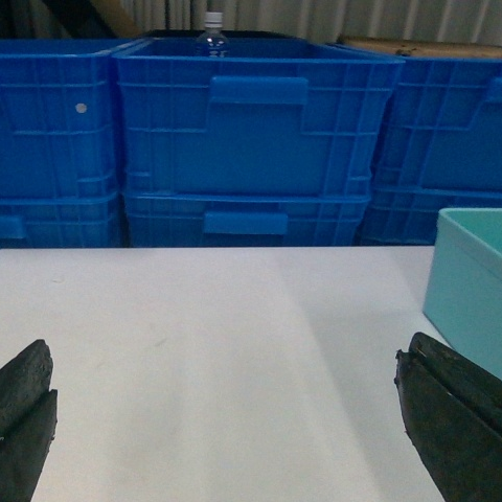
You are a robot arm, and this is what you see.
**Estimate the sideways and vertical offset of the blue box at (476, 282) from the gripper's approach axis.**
Right: 212 mm, down: 110 mm.

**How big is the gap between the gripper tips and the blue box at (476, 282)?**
Approx. 308 mm.

